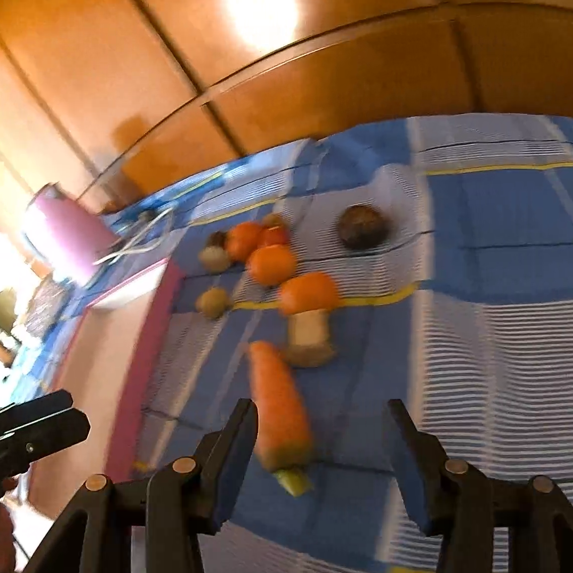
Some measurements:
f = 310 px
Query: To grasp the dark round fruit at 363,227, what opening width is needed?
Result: about 4.1 cm
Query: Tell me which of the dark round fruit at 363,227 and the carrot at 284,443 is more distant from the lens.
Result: the dark round fruit
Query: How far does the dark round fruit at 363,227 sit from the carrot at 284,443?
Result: about 16.3 cm
